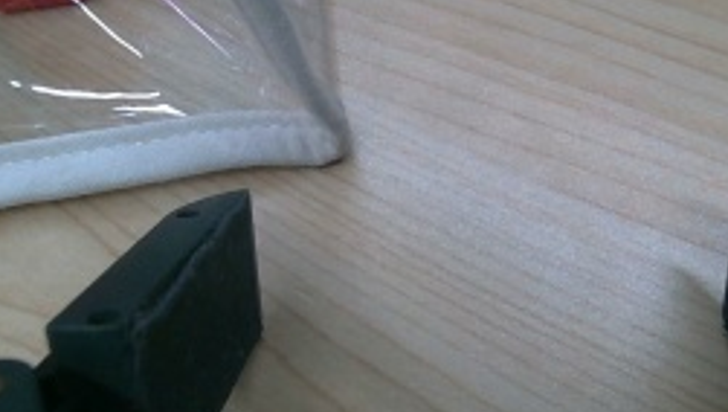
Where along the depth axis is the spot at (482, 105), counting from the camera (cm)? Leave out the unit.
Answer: 12.2
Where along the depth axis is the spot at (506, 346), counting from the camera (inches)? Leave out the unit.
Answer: 4.0
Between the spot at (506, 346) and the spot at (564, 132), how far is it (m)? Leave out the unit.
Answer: 0.043
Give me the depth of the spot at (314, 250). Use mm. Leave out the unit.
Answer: 112
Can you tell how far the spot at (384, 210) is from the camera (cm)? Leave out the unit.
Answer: 11.4
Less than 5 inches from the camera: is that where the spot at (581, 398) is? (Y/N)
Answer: Y
